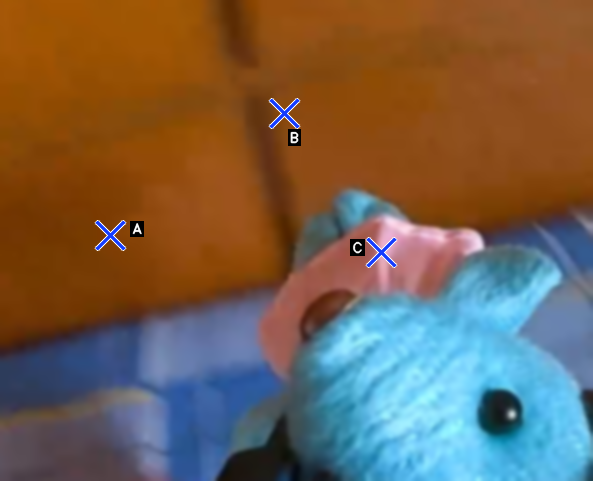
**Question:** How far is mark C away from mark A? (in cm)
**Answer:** ~29.3 cm.

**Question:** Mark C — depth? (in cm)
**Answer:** ~14.6 cm.

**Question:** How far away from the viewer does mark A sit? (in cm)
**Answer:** ~39.3 cm.

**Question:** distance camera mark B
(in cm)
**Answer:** ~35.3 cm.

